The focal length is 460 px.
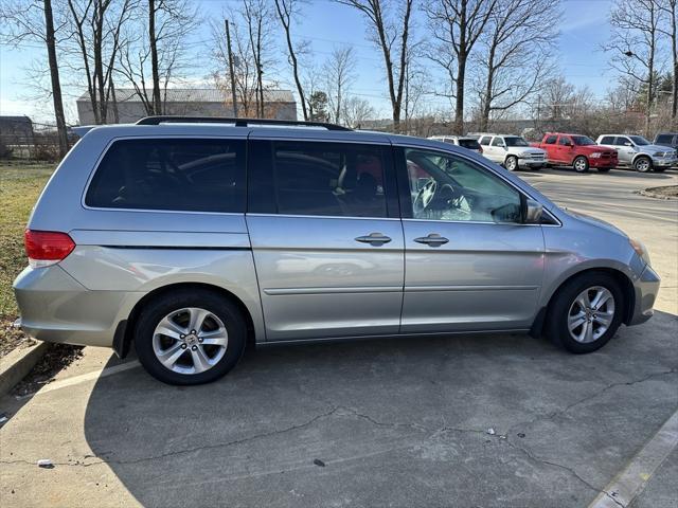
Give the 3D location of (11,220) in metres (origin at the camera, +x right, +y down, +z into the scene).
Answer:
(-5.74, -0.58, 8.12)

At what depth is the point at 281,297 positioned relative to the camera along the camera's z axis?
10.5 feet

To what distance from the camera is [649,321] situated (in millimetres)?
4641

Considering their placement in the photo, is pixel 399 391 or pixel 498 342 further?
pixel 498 342

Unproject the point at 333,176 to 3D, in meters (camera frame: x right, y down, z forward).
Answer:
(-0.04, -0.56, 3.32)

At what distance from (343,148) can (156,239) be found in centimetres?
144

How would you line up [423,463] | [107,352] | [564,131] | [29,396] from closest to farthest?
1. [423,463]
2. [29,396]
3. [107,352]
4. [564,131]

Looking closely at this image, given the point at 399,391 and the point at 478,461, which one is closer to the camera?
the point at 478,461

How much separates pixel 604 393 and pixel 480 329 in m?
0.94

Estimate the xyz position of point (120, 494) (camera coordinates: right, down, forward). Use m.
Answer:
(-1.08, 1.19, 2.30)

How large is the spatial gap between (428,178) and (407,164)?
222 millimetres

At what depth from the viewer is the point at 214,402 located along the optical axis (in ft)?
10.3

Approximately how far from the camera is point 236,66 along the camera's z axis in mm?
35094

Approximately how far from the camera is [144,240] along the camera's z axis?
9.68ft

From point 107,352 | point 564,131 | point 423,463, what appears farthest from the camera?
point 564,131

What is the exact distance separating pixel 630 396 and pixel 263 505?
266cm

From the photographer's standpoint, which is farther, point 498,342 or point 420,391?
point 498,342

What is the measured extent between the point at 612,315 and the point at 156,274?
3.62 meters

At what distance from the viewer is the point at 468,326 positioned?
11.9ft

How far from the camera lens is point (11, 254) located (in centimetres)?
601

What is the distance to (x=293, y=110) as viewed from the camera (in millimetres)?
60875

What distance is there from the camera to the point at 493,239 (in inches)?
136

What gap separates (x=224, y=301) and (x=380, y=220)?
123cm
